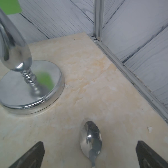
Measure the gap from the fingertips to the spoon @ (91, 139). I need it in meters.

Approximately 0.060 m

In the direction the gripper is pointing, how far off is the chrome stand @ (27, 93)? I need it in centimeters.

Approximately 10.6 cm

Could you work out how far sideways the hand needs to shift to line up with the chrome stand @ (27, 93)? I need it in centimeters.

Left 13.2 cm

